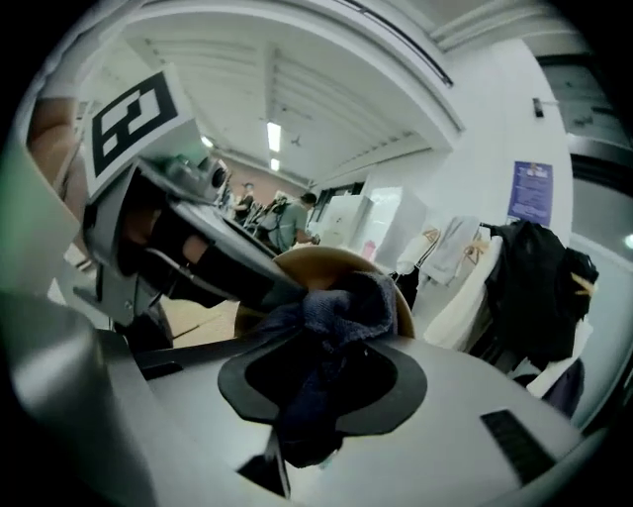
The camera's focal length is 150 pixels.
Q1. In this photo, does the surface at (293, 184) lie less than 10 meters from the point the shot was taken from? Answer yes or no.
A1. yes

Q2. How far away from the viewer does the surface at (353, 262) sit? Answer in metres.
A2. 0.10 meters

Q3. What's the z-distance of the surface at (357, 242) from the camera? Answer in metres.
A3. 1.43 meters

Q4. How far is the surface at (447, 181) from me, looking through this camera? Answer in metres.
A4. 1.02 meters

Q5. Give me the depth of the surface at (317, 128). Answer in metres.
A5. 2.05 meters

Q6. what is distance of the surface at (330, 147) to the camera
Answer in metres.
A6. 2.52 meters

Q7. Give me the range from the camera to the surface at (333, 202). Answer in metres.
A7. 1.96 meters

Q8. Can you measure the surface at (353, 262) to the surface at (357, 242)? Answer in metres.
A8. 1.37 meters

